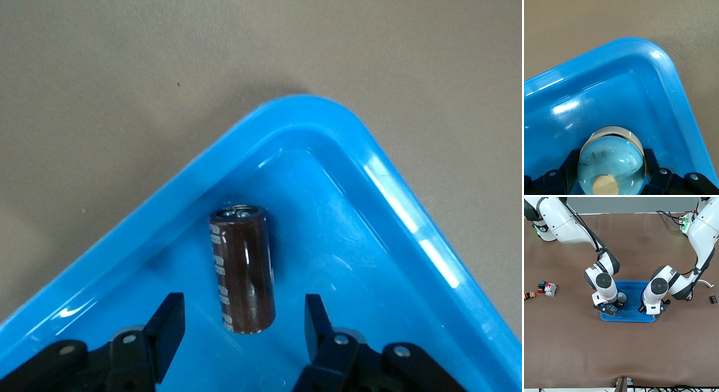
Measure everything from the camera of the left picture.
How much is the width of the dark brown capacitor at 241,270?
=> Best guess: 2.8 cm.
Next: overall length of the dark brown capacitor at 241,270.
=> 6.5 cm or so.
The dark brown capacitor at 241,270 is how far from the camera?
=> The dark brown capacitor at 241,270 sits about 15.2 cm away.
